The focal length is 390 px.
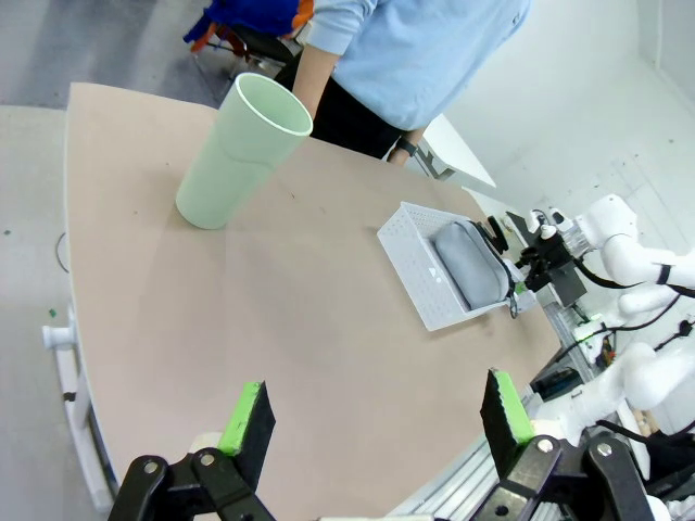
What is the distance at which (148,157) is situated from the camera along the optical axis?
41.8 cm

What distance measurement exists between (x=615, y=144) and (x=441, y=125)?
94.97 inches

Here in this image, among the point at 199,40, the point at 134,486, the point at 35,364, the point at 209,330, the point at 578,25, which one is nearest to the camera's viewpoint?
the point at 134,486

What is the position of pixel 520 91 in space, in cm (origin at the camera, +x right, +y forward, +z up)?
(137.1, 271.2, 139.0)

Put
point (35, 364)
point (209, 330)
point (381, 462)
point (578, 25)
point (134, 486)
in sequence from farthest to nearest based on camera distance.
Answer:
point (578, 25), point (35, 364), point (381, 462), point (209, 330), point (134, 486)

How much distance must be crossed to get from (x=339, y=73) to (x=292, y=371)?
2.073 ft

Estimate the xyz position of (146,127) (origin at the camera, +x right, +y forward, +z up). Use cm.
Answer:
(-26.0, 43.9, 17.9)

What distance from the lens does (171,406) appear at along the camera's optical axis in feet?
0.945

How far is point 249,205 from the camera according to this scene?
1.621 ft

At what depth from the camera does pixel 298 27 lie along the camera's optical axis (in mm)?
2354

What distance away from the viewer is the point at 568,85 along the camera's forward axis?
9.214ft

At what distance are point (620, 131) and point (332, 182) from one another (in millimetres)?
3504

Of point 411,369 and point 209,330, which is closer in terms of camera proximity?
point 209,330

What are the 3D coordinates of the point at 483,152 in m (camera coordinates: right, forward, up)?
(1.212, 3.281, 1.020)

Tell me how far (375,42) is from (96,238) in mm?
638

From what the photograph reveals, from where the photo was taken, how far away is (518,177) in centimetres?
348.3

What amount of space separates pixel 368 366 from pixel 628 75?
4002 mm

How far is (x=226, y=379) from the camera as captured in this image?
1.112ft

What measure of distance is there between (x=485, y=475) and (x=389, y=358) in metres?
0.435

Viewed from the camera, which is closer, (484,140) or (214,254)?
(214,254)

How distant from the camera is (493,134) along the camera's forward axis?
3.095m

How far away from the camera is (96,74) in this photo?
152.2 cm

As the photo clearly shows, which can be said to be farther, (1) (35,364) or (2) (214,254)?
(1) (35,364)
